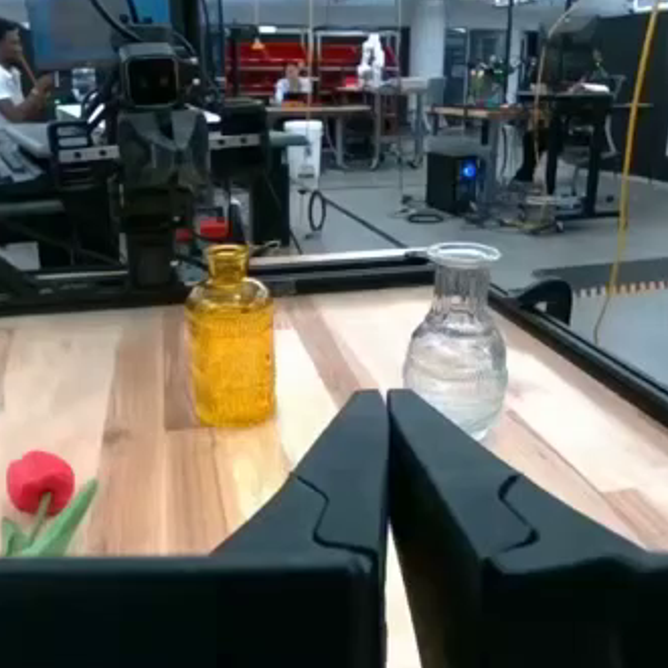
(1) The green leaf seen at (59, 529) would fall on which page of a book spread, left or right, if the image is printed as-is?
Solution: left
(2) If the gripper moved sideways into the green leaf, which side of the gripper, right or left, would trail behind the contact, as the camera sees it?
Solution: right
